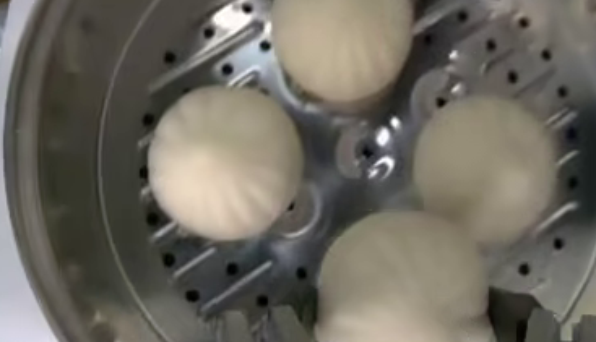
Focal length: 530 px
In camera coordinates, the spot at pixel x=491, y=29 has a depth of 12 inches.
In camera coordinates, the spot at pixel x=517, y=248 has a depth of 11 inches.
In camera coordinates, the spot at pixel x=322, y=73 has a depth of 11 inches.
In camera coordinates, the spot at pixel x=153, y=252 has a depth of 12 inches.
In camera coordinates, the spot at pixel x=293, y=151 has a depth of 11 inches.
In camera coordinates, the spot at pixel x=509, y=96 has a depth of 11 inches.
